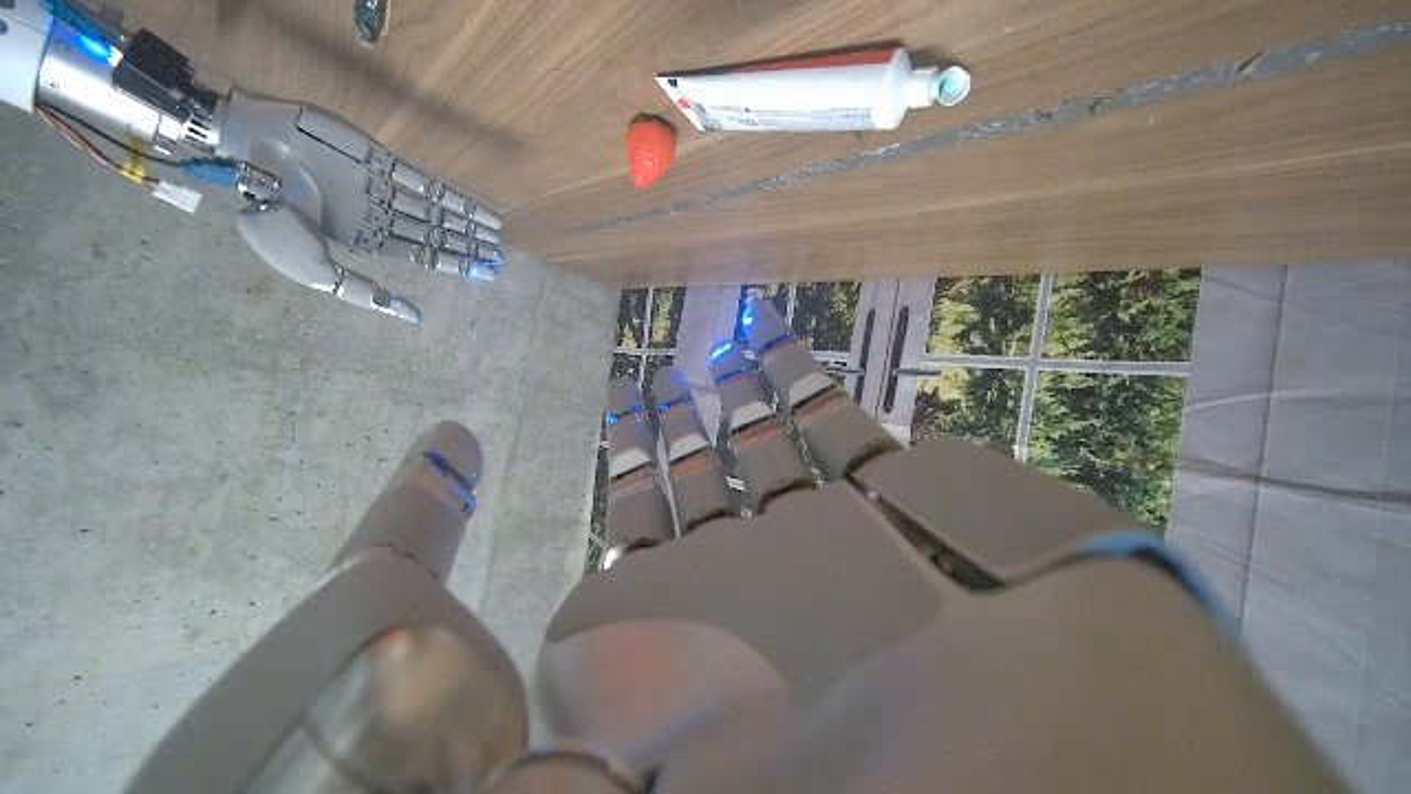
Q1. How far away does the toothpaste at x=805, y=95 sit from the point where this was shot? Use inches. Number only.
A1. 11.6

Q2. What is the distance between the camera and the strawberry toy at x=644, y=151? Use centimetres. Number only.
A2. 39.8

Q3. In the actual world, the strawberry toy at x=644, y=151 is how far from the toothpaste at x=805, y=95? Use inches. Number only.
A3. 5.9

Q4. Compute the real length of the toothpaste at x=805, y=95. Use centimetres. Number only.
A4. 18.5

